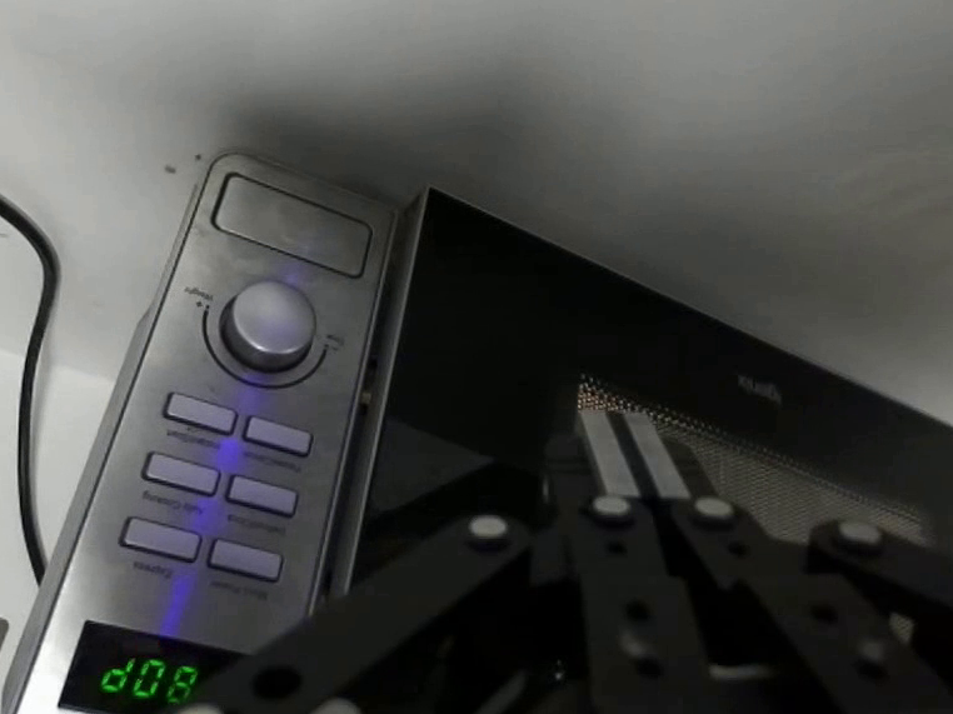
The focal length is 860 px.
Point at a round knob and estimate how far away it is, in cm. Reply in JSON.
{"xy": [272, 324], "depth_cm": 30.1}
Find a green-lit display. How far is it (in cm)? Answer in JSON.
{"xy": [140, 677], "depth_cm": 25.2}
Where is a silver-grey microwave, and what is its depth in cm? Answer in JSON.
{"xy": [520, 329], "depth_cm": 33.9}
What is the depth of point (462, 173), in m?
0.355
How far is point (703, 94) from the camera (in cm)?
30.0
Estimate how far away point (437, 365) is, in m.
0.316
